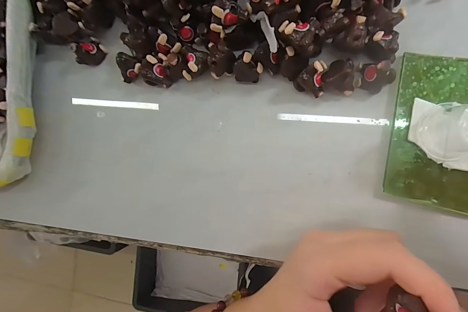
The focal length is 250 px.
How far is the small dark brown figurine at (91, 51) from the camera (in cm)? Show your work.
Edge pixels: (75, 60), (105, 49)
Real span ≈ 2.6 cm
Apparent span = √((105 - 75)² + (60 - 49)²) = 32 px
Depth = focal length × real span / apparent span = 250 × 2.6 / 32 = 20.3 cm
